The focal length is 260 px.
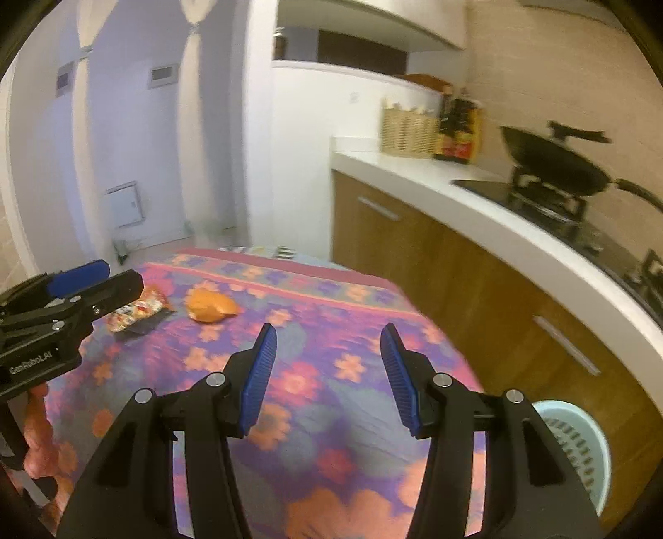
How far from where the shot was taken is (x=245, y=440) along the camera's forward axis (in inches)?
6.60

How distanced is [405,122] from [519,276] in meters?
0.533

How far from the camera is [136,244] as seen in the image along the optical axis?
1.690 m

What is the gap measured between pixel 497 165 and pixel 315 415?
973 millimetres

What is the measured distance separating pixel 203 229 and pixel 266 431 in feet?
2.986

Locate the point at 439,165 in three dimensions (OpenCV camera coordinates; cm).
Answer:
(30.9, -29.4, 63.9)

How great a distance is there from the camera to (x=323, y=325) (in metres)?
0.281

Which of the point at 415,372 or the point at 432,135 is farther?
the point at 432,135

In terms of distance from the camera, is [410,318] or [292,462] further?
[410,318]

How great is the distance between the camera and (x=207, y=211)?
0.884 meters

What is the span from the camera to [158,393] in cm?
18.8

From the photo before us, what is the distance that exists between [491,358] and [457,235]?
230 millimetres

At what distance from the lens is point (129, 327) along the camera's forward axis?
225 millimetres

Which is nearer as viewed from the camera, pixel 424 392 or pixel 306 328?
pixel 424 392

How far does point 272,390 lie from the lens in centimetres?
21.1

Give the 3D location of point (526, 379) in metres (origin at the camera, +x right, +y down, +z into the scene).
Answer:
(0.327, 0.183, 0.301)

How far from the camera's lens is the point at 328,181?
0.710 m

